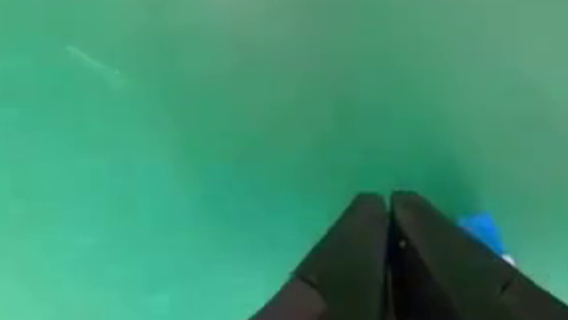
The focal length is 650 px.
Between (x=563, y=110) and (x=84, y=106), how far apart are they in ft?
0.296

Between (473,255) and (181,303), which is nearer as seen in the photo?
(473,255)

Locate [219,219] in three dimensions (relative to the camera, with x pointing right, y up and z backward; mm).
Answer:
(-12, -11, -125)

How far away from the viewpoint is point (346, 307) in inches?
2.64

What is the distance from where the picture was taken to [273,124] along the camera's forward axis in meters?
0.122

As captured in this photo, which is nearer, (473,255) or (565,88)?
(473,255)

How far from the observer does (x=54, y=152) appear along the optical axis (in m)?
0.127

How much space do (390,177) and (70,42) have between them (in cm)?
6.6

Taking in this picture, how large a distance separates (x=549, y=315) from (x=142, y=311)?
3.37 inches

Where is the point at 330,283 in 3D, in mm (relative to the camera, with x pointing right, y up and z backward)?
(5, -14, -73)

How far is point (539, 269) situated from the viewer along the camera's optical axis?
0.396 ft

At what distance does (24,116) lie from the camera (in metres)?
0.126

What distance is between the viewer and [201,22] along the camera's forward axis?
0.395ft

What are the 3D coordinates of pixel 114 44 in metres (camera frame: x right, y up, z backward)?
(-0.032, 0.022, -0.123)

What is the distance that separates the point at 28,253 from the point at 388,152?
0.072 meters

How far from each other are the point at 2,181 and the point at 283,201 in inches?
2.14

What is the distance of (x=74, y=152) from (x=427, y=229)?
0.072 meters

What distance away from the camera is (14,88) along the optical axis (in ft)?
0.413

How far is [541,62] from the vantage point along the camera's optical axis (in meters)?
0.115

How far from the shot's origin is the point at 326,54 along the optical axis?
119mm

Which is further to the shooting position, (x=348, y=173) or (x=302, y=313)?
(x=348, y=173)
